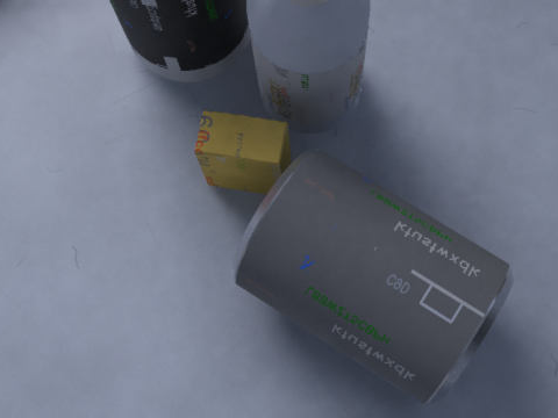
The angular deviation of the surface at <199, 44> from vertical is 0°.
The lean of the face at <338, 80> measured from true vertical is 0°.
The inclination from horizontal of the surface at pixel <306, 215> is 0°.
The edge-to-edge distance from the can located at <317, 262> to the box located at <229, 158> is 0.2 inches.
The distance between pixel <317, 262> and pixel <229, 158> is 2.7 inches.
